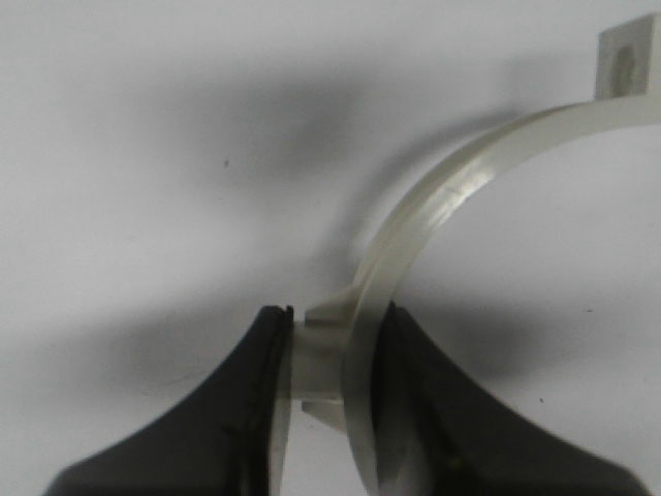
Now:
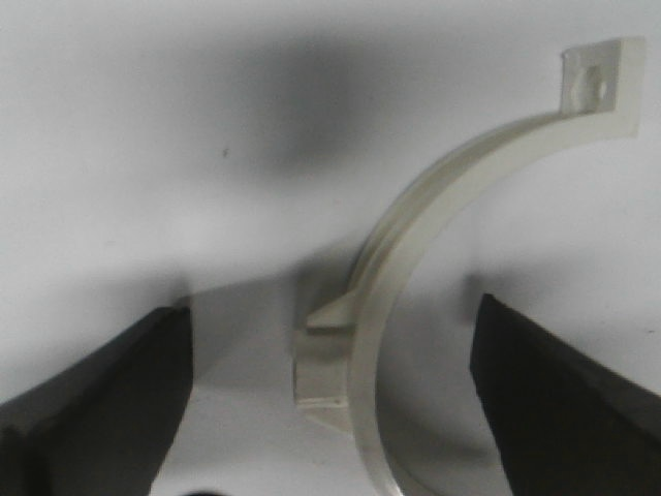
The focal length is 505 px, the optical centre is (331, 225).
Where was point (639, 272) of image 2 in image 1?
[569, 258]
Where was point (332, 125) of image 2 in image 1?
[309, 141]
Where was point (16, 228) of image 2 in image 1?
[53, 228]
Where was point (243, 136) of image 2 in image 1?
[237, 151]
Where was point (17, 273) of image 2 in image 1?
[54, 264]
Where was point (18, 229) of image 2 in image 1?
[55, 228]
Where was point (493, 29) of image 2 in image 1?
[437, 63]
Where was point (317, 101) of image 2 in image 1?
[297, 122]
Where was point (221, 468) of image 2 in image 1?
hidden
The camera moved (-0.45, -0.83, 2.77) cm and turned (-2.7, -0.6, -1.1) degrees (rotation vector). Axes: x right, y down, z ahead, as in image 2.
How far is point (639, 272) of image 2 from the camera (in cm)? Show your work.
Match in image 1: (569, 258)
Lens distortion: small
Without the rotation = (569, 258) rotated by (2.7, 0.6, 1.1) degrees = (575, 239)
Parallax in x = 575 − 639 = -64 px
Pixels from centre = 575 − 331 = 244 px
Depth = (focal length × move right − pixels from centre × move ahead) ÷ parallax = (505 × (-0.45) − 244 × 2.77) ÷ (-64) = (-227.25 − 675.88) ÷ (-64) = -903.13 ÷ (-64) = 14.1 cm
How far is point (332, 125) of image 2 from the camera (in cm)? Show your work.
Match in image 1: (309, 141)
Lens distortion: small
Without the rotation = (309, 141) rotated by (2.7, 0.6, 1.1) degrees = (316, 116)
Parallax in x = 316 − 332 = -16 px
Pixels from centre = 316 − 331 = -15 px
Depth = (focal length × move right − pixels from centre × move ahead) ÷ parallax = (505 × (-0.45) − (-15) × 2.77) ÷ (-16) = (-227.25 − (-41.55)) ÷ (-16) = -185.7 ÷ (-16) = 11.6 cm
